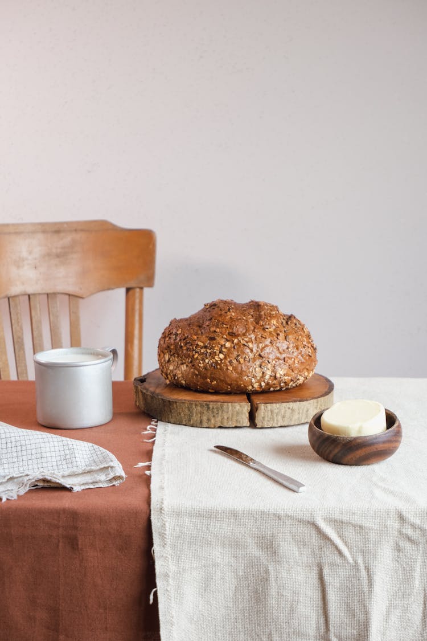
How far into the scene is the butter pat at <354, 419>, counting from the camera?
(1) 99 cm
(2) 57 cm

1

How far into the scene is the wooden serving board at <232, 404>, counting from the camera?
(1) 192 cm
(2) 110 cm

2

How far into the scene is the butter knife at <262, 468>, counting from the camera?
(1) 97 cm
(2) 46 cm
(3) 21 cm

1

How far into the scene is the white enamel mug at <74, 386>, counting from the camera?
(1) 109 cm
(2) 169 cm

1

